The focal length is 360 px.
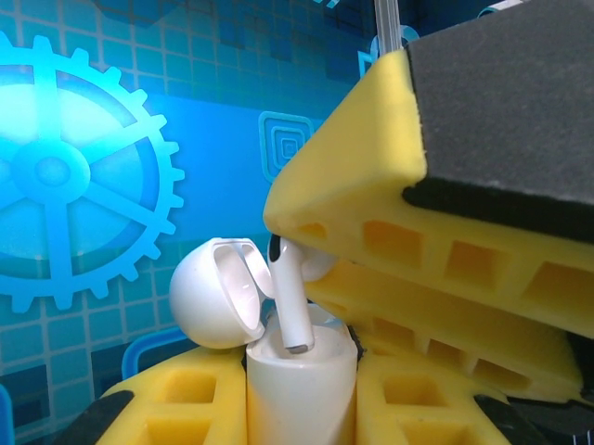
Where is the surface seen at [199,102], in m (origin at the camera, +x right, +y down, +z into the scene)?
(-0.135, -0.165, 0.496)

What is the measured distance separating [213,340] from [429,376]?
41 mm

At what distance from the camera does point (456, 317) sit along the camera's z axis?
0.241 ft

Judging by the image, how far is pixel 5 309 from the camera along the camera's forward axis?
348 mm

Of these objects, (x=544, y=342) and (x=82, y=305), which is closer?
(x=544, y=342)

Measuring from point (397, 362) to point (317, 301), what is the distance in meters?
0.023

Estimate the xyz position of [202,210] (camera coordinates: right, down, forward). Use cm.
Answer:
(-12.7, -1.5, 48.8)

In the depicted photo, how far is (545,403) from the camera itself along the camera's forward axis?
2.82 inches

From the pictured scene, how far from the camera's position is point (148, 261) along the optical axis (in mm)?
438

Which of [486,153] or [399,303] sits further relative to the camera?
[399,303]

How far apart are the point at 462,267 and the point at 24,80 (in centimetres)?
46.9

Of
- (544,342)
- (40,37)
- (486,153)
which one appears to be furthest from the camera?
(40,37)

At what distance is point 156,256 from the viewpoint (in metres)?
0.445

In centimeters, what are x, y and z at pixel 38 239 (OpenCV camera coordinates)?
(-26.7, 1.8, 37.0)

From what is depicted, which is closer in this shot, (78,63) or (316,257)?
(316,257)

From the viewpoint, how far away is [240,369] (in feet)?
0.225

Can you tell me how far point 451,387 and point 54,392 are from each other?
435 mm

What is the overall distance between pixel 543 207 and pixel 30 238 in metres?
0.444

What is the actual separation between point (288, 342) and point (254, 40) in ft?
1.921

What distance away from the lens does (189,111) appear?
0.486m

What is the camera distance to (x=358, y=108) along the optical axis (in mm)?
58

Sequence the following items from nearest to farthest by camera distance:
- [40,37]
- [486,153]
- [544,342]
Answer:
[486,153], [544,342], [40,37]

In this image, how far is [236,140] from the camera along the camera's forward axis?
529 millimetres
